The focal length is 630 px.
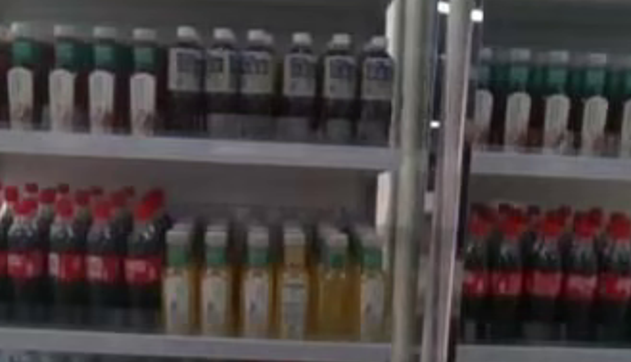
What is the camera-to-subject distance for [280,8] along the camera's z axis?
1463mm

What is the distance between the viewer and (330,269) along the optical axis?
3.867 ft

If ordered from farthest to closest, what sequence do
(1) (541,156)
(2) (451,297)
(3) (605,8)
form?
(3) (605,8) > (1) (541,156) > (2) (451,297)

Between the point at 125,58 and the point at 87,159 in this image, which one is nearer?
the point at 125,58

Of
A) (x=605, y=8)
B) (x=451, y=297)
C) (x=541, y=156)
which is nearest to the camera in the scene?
(x=451, y=297)

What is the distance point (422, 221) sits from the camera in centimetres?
110.3

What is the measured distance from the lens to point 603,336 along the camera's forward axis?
1.23 m

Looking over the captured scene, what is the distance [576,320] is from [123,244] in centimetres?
87.4

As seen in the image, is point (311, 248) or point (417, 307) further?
point (311, 248)

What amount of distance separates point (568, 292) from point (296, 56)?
680 millimetres

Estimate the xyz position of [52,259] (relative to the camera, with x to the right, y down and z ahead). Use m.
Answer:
(-0.482, 0.143, 1.117)

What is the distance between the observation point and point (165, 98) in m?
1.18

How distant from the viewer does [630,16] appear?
1.43 metres

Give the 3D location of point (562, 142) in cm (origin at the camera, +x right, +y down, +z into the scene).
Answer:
(46.6, -6.9, 123.7)

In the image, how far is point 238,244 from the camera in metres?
1.21

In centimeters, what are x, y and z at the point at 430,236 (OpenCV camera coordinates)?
(19.1, 9.5, 106.7)

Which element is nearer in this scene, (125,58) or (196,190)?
(125,58)

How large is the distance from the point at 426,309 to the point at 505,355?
22.7 centimetres

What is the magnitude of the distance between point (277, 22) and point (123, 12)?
0.35 metres

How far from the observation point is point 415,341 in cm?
111.4

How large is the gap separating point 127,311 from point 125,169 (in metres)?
0.41

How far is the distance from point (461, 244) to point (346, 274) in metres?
0.23

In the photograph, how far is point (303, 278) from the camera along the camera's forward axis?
1.17 m
